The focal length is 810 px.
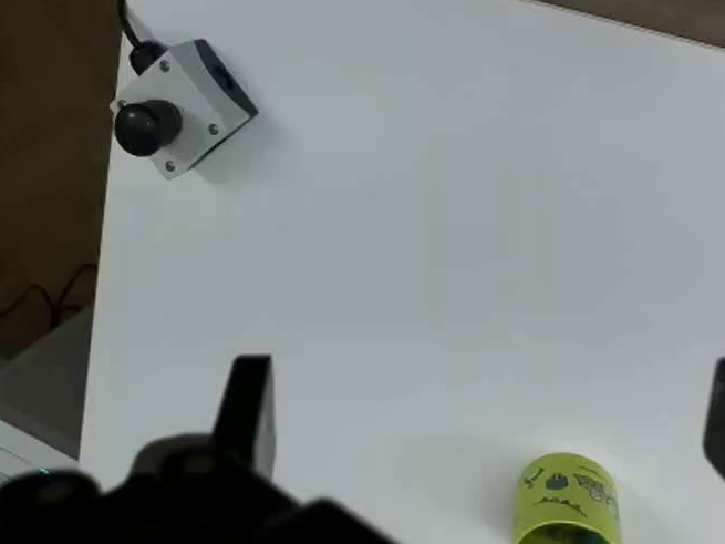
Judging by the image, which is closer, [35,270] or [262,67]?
[262,67]

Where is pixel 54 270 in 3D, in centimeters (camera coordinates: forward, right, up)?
(166.4, -63.6, 0.2)

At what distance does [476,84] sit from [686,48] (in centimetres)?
14.3

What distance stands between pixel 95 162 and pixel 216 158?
97.3cm

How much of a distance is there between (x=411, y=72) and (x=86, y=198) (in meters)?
1.137

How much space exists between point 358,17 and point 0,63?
116.8 cm

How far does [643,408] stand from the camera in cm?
66.3

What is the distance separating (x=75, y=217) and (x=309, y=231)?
42.33 inches

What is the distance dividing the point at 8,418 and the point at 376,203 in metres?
0.768

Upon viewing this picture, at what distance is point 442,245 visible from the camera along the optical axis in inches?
25.67

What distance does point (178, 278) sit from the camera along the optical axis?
720 millimetres

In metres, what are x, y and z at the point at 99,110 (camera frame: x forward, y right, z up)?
(1.514, -0.493, 0.302)

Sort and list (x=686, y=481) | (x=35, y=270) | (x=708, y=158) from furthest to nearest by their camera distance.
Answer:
(x=35, y=270) > (x=686, y=481) > (x=708, y=158)

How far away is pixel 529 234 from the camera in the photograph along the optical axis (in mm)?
633

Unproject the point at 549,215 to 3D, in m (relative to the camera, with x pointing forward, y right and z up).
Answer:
(0.624, 0.142, 0.043)

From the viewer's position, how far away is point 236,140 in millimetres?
660

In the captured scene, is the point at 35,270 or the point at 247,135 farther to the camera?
the point at 35,270

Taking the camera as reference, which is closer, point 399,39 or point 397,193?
point 399,39

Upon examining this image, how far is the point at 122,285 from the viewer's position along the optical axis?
0.737m

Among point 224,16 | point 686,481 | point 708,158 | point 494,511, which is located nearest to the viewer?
point 708,158

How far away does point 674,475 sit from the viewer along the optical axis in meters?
0.677

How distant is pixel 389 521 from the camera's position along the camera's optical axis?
2.500 feet

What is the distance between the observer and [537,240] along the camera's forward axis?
0.633 meters
